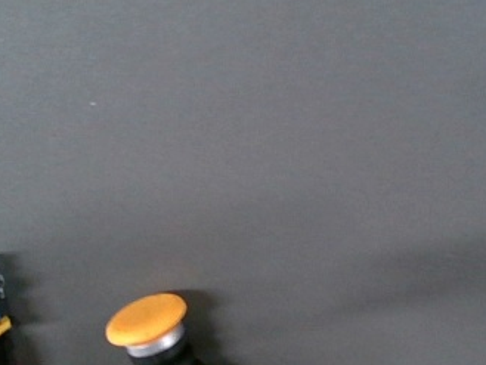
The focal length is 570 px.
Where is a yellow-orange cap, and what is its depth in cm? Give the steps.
Pixel: (152, 316)
Opposite edges: (107, 335), (185, 304)
Apparent size = sqrt((185 - 107)**2 + (335 - 304)**2) = 84 px
Actual size ~ 3.9 cm
Distance = focal length * actual size / apparent size = 570 * 3.9 / 84 = 26.5 cm
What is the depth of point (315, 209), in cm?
26.6
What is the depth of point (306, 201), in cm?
26.6
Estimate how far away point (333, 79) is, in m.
0.25
